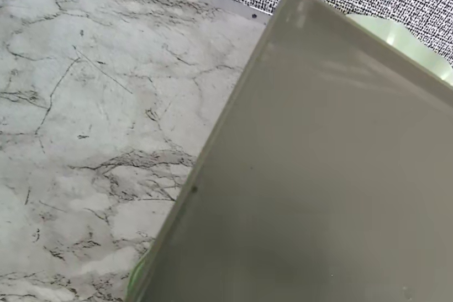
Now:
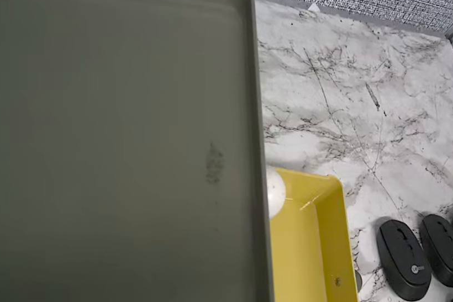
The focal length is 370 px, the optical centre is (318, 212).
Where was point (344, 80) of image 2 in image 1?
out of view
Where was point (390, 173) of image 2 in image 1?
out of view
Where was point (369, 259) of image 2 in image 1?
out of view
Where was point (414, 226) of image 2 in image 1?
out of view
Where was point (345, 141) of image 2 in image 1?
out of view
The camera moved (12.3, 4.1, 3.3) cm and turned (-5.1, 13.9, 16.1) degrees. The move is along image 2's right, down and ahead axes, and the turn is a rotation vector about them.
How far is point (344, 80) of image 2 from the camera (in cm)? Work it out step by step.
In image 1: out of view, so can't triangulate
Estimated depth ≈ 54.6 cm
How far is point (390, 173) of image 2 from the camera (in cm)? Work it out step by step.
In image 1: out of view, so can't triangulate
Estimated depth ≈ 52.3 cm
